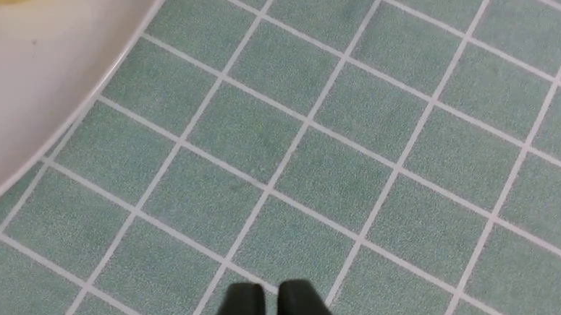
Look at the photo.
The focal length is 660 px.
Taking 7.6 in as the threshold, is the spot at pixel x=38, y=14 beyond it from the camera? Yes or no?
yes
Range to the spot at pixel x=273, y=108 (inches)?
13.1 in
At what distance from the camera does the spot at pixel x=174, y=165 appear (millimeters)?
320 mm
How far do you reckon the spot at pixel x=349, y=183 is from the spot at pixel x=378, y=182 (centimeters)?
1.5 cm
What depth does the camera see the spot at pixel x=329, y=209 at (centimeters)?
31.8 cm
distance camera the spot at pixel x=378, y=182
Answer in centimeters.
32.4 cm
